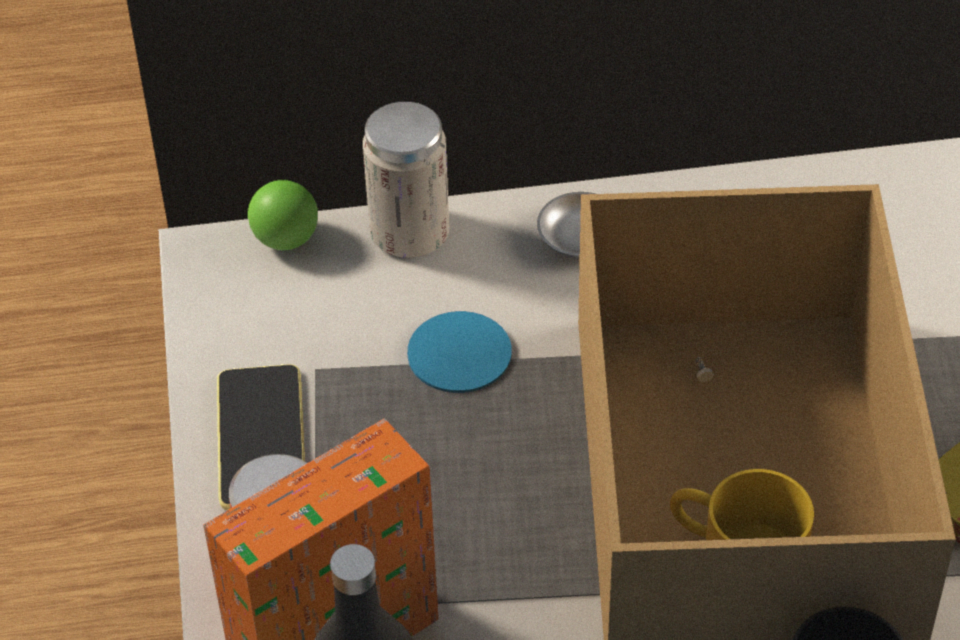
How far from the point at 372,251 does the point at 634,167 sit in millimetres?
492

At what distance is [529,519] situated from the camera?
1.86 metres

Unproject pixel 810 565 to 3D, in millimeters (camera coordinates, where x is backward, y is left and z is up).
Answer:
(-1656, -253, -188)

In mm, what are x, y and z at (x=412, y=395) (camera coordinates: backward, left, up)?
(-1957, 61, -68)

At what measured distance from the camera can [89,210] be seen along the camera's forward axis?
3044 millimetres

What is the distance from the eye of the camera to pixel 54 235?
3.01m

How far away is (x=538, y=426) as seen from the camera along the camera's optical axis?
1931mm

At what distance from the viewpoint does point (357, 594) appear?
1.48 metres

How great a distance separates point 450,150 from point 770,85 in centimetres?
36.3

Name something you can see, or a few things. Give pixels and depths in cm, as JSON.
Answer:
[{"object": "ball", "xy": [282, 215], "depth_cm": 203.4}, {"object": "coaster", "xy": [459, 352], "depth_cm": 198.5}]

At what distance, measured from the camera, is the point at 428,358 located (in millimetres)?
1981

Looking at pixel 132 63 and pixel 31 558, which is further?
pixel 132 63

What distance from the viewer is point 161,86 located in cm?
227.9

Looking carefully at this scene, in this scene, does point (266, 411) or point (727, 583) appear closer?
point (727, 583)

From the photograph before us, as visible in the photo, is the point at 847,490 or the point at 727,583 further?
the point at 847,490

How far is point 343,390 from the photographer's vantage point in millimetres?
1962

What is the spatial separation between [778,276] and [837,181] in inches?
8.27

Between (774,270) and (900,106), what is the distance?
1.895 feet
